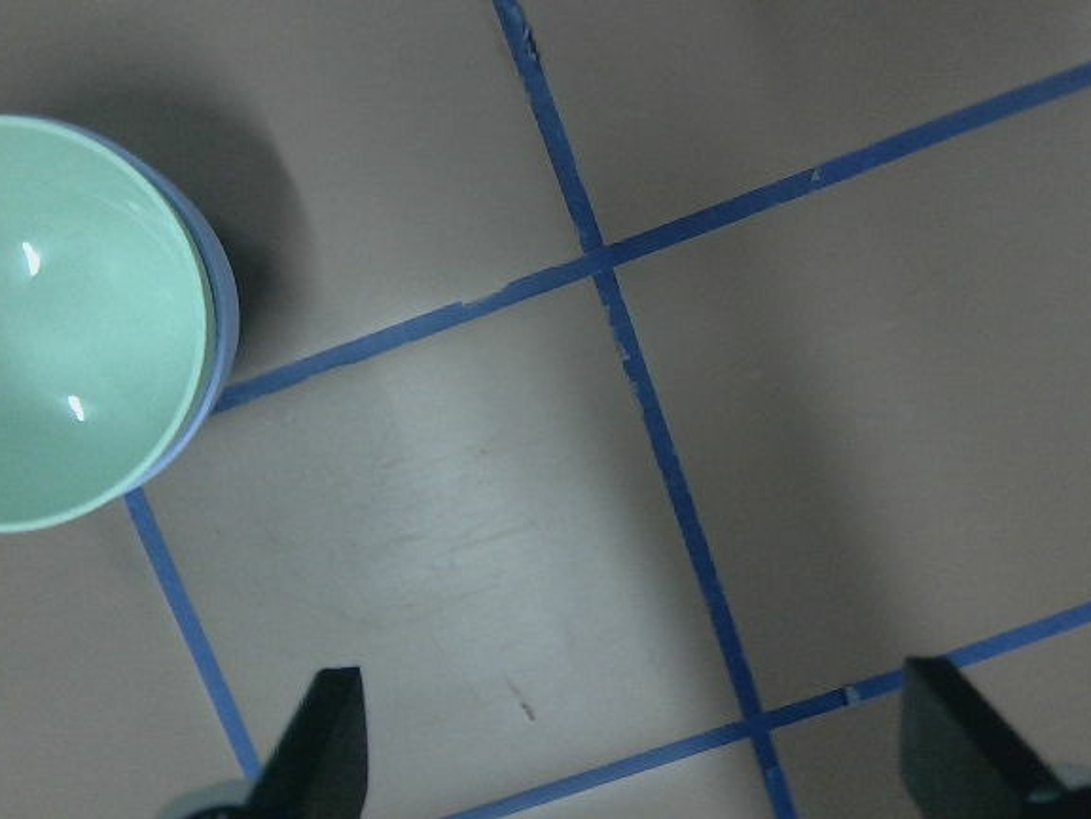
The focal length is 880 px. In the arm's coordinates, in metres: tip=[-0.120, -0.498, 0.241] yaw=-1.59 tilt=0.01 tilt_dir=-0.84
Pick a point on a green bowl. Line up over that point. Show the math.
Green bowl: pixel (80, 298)
Going straight down, the gripper lands at: (586, 435)
Gap right in the picture ≈ -0.219 m
Gap up in the picture ≈ 0.068 m
Picture right, in the arm's axes = (cos(yaw), sin(yaw)) = (cos(-1.59), sin(-1.59)) = (-0.019, -1.000)
Picture up, in the arm's axes = (-sin(yaw), cos(yaw)) = (1.000, -0.019)
Move = gap right * picture right + gap up * picture up = -0.219 * (-0.019, -1.000) + 0.068 * (1.000, -0.019) = (0.072, 0.218) m
Goal = tip + move = (-0.120, -0.498) + (0.072, 0.218) = (-0.048, -0.280) m
Distance to move = sqrt(0.072^2 + 0.218^2) = 0.230 m
Lined up before moving (within 0.02 m)? 0.230 >= 0.02, so no
